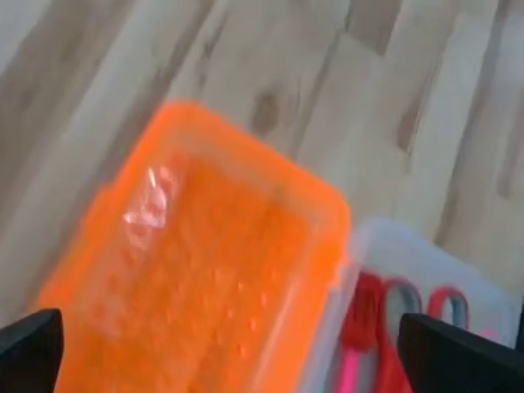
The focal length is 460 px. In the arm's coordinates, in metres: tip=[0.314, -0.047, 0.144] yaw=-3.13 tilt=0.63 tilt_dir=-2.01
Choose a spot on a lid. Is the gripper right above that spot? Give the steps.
Lid: pixel (197, 309)
Going straight down, the gripper lands at: (135, 344)
Gap right in the picture: about 0.036 m
Gap up in the picture: about 0.021 m
Picture right, in the arm's axes = (cos(yaw), sin(yaw)) = (cos(-3.13), sin(-3.13)) = (-1.000, -0.012)
Picture up, in the arm's axes = (-sin(yaw), cos(yaw)) = (0.012, -1.000)
Move = gap right * picture right + gap up * picture up = 0.036 * (-1.000, -0.012) + 0.021 * (0.012, -1.000) = (-0.036, -0.021) m
New position = tip + move = (0.314, -0.047) + (-0.036, -0.021) = (0.278, -0.068) m
Distance to move = sqrt((-0.036)^2 + (-0.021)^2) = 0.042 m
Lined up (within 0.02 m)? 0.042 >= 0.02, so no
